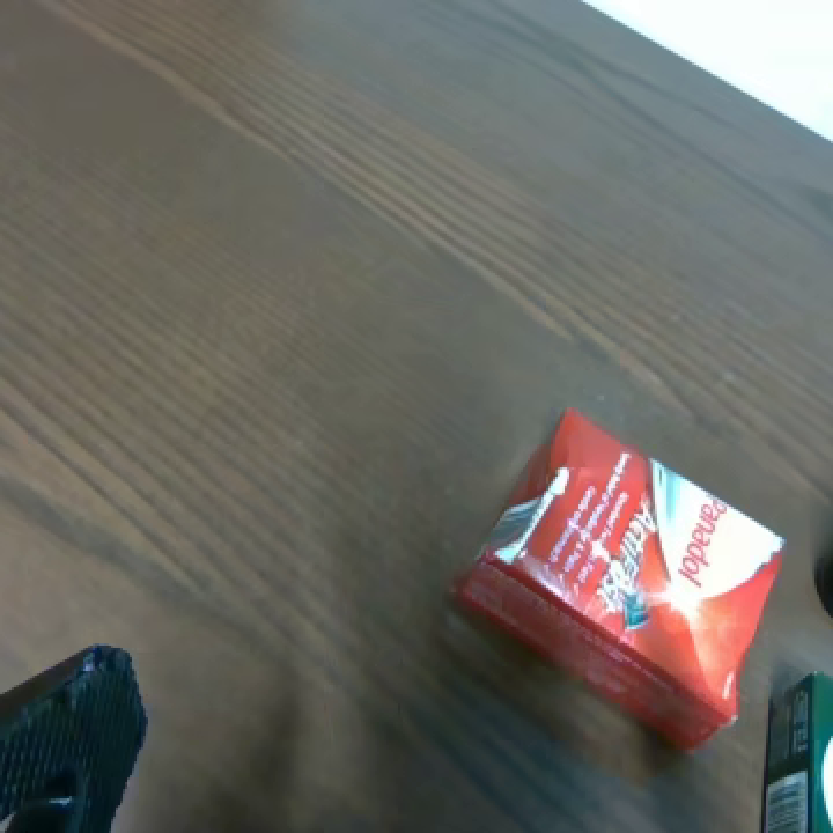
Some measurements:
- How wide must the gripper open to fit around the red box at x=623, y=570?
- 80 millimeters
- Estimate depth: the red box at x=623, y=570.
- 219 millimeters
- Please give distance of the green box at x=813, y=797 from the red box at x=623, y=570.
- 78 millimeters
